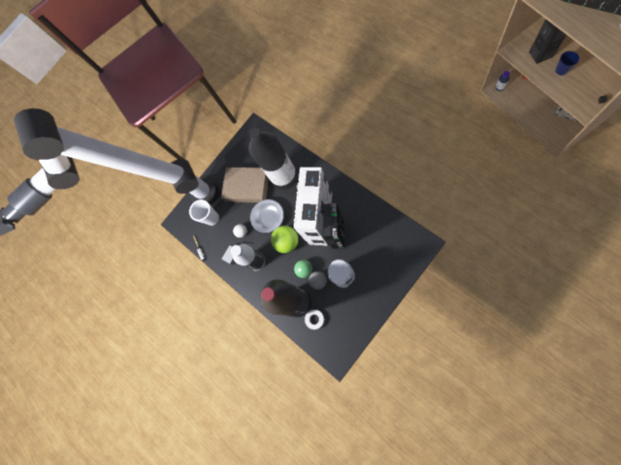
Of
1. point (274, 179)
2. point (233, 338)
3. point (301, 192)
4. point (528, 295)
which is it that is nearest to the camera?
point (301, 192)

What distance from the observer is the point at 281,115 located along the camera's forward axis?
7.280 feet

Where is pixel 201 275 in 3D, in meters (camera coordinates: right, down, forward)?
(-0.587, 0.232, 2.080)

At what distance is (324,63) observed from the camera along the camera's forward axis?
7.373 feet

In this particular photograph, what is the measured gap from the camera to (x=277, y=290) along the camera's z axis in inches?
36.33

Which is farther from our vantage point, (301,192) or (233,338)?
(233,338)

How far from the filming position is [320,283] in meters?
1.142

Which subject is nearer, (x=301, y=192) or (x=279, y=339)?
(x=301, y=192)

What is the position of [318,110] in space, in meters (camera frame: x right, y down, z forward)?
(0.046, -0.686, 2.181)

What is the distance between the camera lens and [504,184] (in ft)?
6.198

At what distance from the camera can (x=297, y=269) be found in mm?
1162

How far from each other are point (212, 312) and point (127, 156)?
1.207m

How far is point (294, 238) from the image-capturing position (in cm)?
117.9

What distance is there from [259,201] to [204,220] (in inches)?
7.38

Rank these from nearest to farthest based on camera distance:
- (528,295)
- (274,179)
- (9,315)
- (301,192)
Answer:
(301,192) < (274,179) < (528,295) < (9,315)

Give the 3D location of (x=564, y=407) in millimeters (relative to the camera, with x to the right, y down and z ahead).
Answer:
(1065, 735, 1625)

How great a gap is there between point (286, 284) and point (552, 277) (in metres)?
1.399

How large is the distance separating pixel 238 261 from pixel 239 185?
0.965 feet

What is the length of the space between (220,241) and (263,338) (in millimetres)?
821

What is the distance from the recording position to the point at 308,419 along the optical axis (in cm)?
180.5

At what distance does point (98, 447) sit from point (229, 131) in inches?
71.38

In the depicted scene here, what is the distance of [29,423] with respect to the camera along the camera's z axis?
206.6 cm

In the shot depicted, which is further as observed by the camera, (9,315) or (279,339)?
(9,315)
